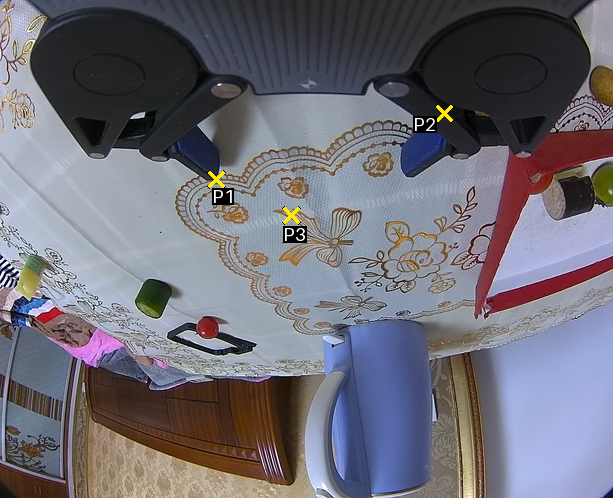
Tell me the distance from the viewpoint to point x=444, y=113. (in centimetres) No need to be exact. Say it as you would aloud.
six centimetres
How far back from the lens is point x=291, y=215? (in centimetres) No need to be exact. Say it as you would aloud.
nineteen centimetres
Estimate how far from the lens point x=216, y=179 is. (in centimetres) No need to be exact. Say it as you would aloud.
sixteen centimetres
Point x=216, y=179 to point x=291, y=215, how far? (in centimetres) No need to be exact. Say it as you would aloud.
five centimetres
